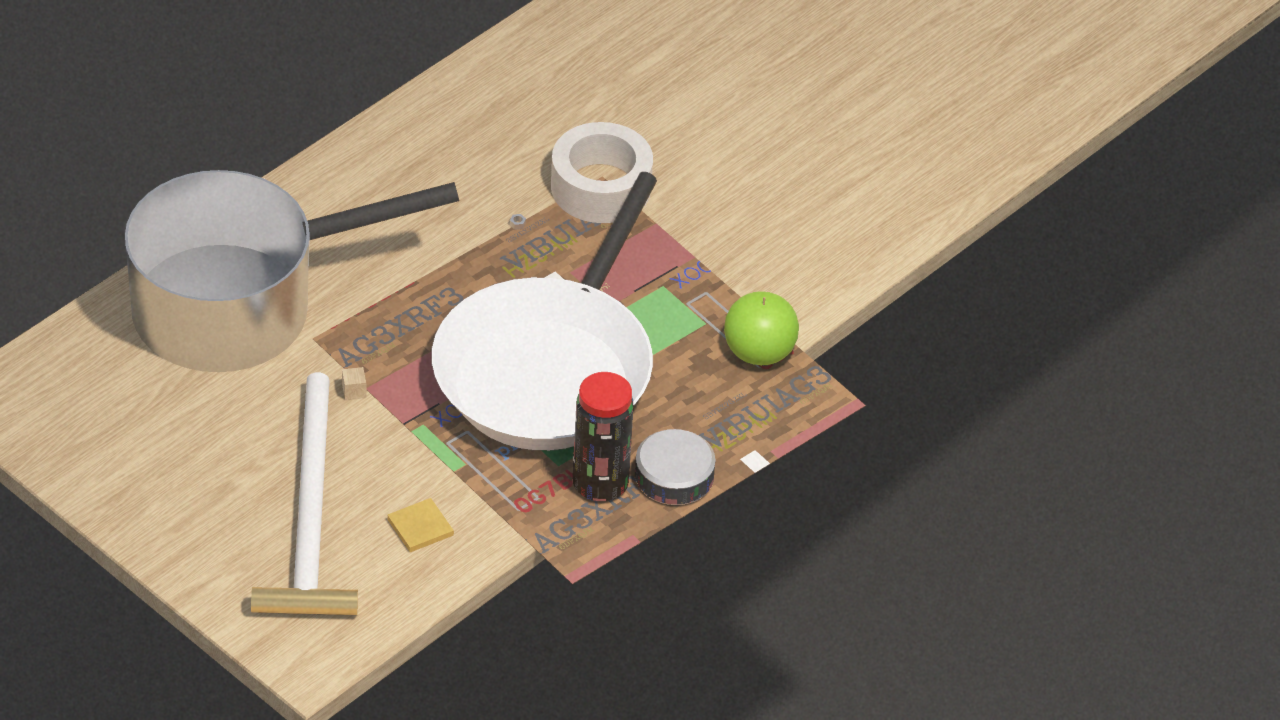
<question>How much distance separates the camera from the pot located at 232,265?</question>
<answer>17.3 feet</answer>
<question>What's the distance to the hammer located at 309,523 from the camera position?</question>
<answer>16.4 feet</answer>
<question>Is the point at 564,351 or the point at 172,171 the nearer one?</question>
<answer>The point at 564,351</answer>
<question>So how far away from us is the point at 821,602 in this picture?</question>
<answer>19.5 feet</answer>
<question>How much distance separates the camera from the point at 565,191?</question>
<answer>17.5 feet</answer>
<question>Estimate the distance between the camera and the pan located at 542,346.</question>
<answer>17.1 feet</answer>
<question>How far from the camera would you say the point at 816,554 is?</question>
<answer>19.7 feet</answer>
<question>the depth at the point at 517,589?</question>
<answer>19.5 feet</answer>
